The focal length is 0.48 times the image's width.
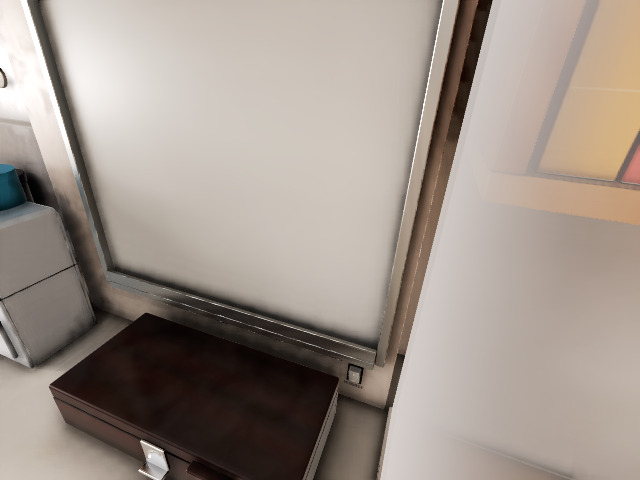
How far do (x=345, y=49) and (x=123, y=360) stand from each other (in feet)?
1.51

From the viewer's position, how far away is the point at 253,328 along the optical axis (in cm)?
45.4

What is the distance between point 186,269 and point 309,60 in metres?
0.34

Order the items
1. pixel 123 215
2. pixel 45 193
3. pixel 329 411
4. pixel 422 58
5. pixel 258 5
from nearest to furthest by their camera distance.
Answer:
1. pixel 422 58
2. pixel 258 5
3. pixel 329 411
4. pixel 123 215
5. pixel 45 193

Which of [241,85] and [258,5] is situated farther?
[241,85]

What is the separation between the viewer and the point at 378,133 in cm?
30.0

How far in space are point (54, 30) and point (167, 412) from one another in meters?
0.47

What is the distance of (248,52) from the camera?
0.31 m

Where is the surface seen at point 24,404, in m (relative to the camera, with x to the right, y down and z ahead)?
(-0.411, 0.229, 0.438)

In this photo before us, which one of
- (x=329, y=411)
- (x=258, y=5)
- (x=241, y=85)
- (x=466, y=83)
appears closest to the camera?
(x=258, y=5)

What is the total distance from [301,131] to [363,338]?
0.27 metres

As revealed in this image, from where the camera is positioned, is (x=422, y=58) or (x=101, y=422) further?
(x=101, y=422)

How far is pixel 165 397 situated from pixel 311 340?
18.8 cm

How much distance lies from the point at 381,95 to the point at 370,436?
1.378 ft

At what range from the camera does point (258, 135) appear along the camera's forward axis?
13.52 inches

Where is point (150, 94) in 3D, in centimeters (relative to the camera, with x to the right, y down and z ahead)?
(-19.8, -17.0, 36.9)

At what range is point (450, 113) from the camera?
0.907 ft

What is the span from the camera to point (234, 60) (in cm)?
31.8

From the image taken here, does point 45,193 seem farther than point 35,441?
Yes

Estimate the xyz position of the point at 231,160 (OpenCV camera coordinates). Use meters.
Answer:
(-0.103, -0.093, 0.368)

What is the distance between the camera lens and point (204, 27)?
0.32 metres

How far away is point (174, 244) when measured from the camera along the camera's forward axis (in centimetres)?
46.1

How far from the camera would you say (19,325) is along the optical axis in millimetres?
460
